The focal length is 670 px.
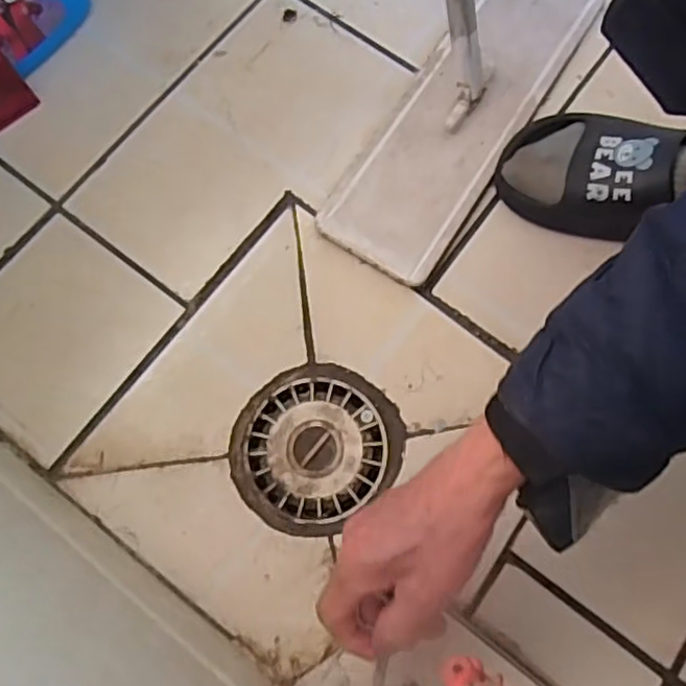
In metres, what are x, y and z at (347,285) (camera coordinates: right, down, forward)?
(0.004, -0.051, 0.564)

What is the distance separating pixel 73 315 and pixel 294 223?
19.8 centimetres

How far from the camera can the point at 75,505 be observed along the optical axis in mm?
519

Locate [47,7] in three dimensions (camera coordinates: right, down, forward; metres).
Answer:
(-0.257, -0.294, 0.572)

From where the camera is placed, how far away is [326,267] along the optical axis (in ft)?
1.87

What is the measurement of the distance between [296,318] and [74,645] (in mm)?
298

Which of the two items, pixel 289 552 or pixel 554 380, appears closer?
pixel 554 380

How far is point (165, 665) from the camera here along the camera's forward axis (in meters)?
0.39

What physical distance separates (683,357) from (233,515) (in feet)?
1.13

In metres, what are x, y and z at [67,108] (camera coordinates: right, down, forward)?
(-0.251, -0.217, 0.607)

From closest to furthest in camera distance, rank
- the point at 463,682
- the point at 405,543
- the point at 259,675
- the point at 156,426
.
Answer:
the point at 463,682, the point at 405,543, the point at 259,675, the point at 156,426

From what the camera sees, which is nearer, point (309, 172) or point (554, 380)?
point (554, 380)

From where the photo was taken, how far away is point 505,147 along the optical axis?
22.54 inches

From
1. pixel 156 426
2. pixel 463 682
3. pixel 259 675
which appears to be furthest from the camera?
pixel 156 426

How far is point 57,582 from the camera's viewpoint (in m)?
0.39

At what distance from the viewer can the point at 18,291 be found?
0.56 metres

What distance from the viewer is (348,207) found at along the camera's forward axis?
1.858ft

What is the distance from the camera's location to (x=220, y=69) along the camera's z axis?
0.61 metres

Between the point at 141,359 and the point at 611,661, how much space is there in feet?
1.39

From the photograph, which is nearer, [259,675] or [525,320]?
[259,675]

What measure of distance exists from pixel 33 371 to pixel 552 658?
1.494 ft

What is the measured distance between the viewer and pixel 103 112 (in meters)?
0.61

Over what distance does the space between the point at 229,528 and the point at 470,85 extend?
0.41m
